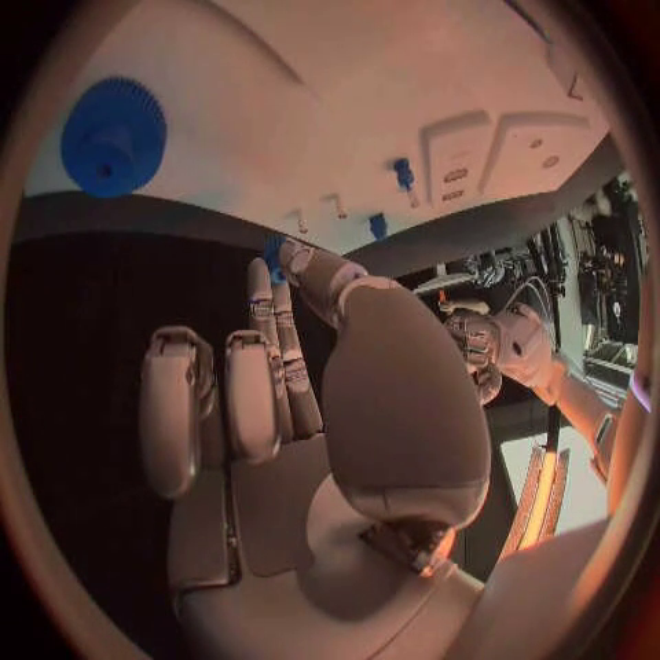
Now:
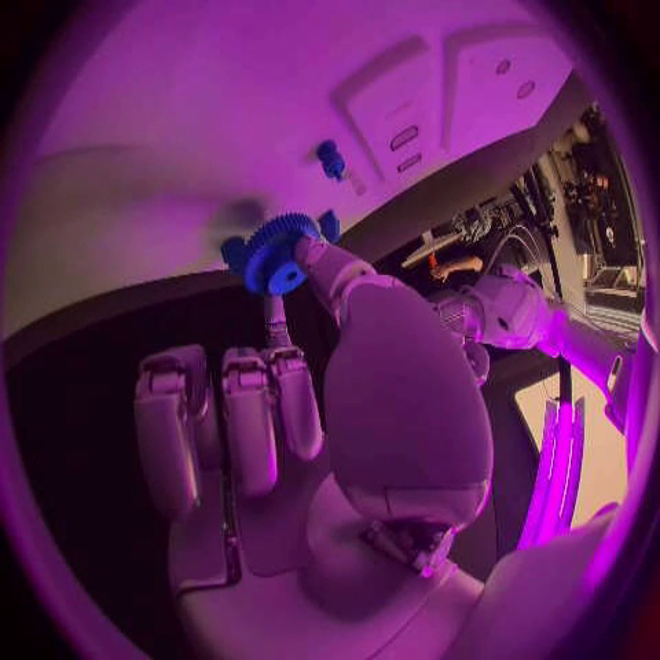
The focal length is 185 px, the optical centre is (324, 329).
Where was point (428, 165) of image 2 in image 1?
[466, 201]
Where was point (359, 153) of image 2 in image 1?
[421, 175]
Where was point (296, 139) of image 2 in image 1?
[388, 148]
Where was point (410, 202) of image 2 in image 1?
[441, 229]
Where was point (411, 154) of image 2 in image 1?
[456, 189]
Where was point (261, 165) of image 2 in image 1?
[358, 156]
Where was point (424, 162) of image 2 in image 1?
[463, 198]
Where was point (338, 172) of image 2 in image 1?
[408, 183]
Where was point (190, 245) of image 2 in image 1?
[273, 194]
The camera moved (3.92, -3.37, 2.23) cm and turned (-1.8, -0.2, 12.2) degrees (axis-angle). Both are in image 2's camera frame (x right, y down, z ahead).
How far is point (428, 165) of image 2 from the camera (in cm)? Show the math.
Match in image 1: (466, 201)
Lens distortion: too large to triangulate
Estimated depth ~ 14.5 cm
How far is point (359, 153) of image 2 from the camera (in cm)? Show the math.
Match in image 1: (421, 175)
Lens distortion: too large to triangulate
Estimated depth ~ 11.1 cm
